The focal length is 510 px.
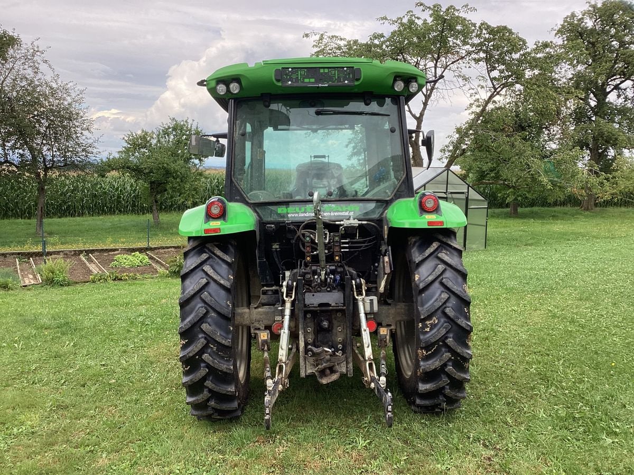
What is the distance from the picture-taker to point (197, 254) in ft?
11.3

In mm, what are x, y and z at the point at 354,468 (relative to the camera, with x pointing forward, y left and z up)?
(2953, -220, -1348)

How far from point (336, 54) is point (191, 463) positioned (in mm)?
14394

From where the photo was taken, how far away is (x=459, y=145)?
52.1 feet

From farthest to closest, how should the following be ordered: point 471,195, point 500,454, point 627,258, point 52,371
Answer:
point 471,195 → point 627,258 → point 52,371 → point 500,454

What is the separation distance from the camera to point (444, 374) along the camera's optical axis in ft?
10.9

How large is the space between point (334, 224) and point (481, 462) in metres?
1.75

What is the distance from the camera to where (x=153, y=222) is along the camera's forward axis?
21.7 m

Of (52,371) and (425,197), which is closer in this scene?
(425,197)

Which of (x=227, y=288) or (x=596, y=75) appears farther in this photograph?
(x=596, y=75)

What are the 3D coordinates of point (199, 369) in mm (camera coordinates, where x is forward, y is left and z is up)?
(3250, 751, -850)

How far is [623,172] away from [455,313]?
24725 mm

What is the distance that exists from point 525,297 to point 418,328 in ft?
15.4

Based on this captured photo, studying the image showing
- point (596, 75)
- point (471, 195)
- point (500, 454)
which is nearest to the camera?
point (500, 454)

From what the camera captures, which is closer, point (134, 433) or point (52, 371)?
point (134, 433)

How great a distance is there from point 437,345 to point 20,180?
58.1 ft

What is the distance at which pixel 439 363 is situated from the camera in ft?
10.7

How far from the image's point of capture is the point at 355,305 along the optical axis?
3475 mm

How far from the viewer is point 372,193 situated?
3762 mm

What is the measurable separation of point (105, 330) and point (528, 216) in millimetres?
25591

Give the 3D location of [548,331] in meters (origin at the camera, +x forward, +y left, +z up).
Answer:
(5.58, -2.55, -1.03)

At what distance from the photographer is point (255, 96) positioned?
12.2 ft

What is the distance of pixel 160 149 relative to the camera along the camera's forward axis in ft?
62.6
